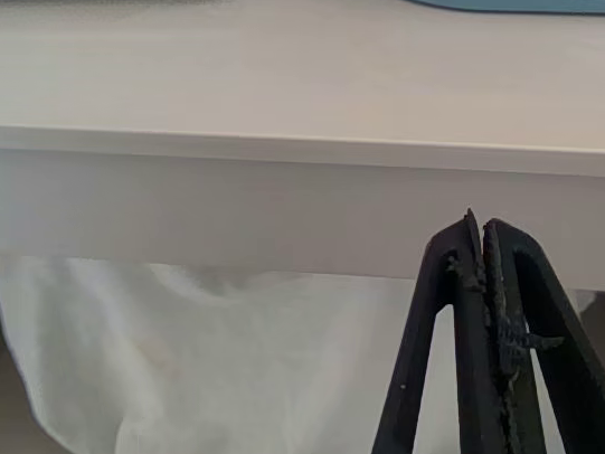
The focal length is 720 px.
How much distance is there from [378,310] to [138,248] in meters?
0.212

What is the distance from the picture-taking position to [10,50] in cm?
42.9

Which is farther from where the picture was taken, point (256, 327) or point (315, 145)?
point (256, 327)

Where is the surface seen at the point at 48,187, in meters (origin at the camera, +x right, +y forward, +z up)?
(-0.129, 0.408, 0.020)

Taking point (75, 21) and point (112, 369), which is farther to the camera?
point (112, 369)

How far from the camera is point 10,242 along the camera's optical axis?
17.77 inches

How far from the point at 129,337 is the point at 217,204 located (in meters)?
0.315

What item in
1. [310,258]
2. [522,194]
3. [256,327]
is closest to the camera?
[522,194]

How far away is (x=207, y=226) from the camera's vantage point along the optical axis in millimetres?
407

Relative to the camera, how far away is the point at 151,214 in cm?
40.9

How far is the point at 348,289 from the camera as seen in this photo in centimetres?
57.3

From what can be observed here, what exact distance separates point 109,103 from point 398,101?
0.142m

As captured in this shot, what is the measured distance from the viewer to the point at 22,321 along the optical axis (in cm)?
67.7

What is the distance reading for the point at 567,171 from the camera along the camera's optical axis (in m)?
0.326

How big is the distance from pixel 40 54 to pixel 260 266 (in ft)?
0.527

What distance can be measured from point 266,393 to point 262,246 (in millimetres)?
286

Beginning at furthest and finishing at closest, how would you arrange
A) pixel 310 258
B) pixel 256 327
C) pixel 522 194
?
pixel 256 327 → pixel 310 258 → pixel 522 194

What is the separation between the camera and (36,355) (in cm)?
69.7

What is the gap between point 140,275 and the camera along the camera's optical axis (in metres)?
0.615

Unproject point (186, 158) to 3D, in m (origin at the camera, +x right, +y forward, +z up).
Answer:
(-0.054, 0.373, 0.033)

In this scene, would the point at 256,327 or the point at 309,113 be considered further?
the point at 256,327

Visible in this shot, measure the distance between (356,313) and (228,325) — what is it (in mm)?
115

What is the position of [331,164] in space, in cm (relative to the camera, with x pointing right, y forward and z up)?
(1.5, 35.5, 2.9)
